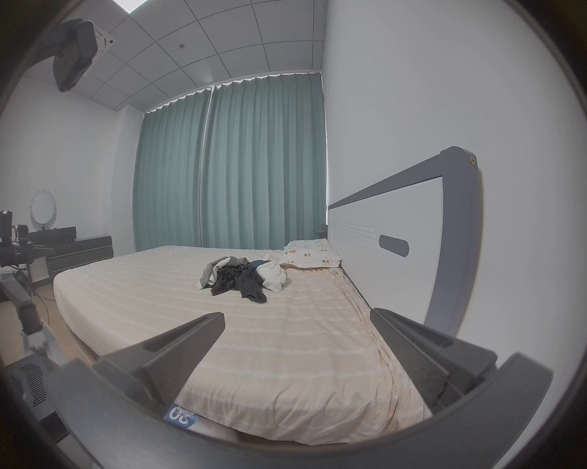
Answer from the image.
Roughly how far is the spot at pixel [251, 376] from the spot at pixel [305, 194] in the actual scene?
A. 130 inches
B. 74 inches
B

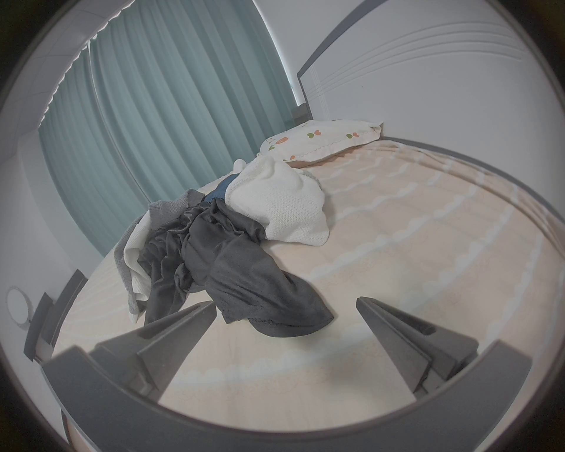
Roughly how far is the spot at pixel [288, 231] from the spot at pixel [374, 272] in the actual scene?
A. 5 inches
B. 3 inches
A

